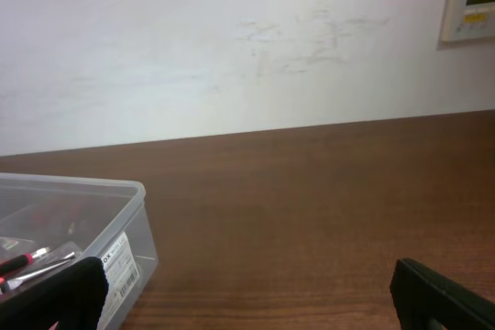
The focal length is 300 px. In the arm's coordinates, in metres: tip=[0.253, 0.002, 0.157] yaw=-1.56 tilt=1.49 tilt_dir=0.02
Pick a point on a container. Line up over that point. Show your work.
Container: pixel (25, 212)
Going straight down, the gripper lands: below the picture
Gap right in the picture: about -0.286 m
Gap up in the picture: about 0.217 m
Picture right, in the arm's axes = (cos(yaw), sin(yaw)) = (cos(-1.56), sin(-1.56)) = (0.011, -1.000)
Picture up, in the arm's axes = (-sin(yaw), cos(yaw)) = (1.000, 0.011)
Move = gap right * picture right + gap up * picture up = -0.286 * (0.011, -1.000) + 0.217 * (1.000, 0.011) = (0.214, 0.288) m
Goal = tip + move = (0.253, 0.002) + (0.214, 0.288) = (0.467, 0.290) m
Distance to move = sqrt(0.214^2 + 0.288^2) = 0.359 m
Lined up before the move (within 0.02 m)? 0.359 >= 0.02, so no
